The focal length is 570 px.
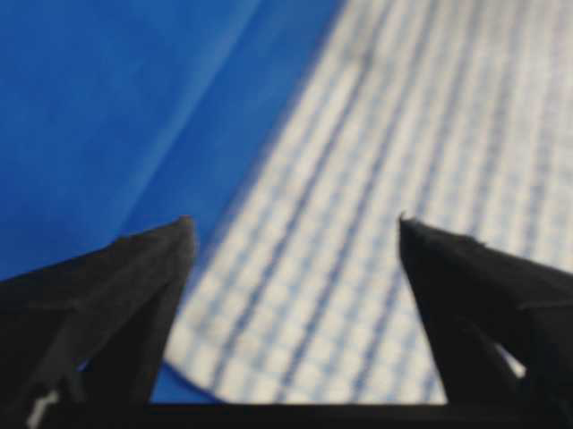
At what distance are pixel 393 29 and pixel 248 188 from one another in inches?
5.79

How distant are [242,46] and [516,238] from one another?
0.182m

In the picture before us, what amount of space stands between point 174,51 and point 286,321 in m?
0.165

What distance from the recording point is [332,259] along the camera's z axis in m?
0.268

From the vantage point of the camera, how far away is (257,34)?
0.333 metres

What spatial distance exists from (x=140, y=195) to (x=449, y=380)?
0.183m

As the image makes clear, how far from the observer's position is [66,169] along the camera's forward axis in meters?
0.269

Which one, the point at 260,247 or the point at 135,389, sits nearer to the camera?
the point at 135,389

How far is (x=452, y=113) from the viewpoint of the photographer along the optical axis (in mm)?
320

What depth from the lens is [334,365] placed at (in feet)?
0.808

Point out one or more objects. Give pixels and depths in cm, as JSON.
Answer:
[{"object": "towel", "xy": [385, 205], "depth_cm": 28.7}]

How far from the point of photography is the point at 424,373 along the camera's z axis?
0.249 meters

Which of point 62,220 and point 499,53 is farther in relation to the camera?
point 499,53

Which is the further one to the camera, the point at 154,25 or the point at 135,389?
the point at 154,25

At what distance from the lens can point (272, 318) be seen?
0.829 feet

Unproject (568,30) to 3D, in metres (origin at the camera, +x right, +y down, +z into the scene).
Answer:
(0.188, -0.116, 0.365)

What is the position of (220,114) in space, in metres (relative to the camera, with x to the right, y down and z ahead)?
(-0.029, -0.051, 0.301)

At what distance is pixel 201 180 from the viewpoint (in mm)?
281
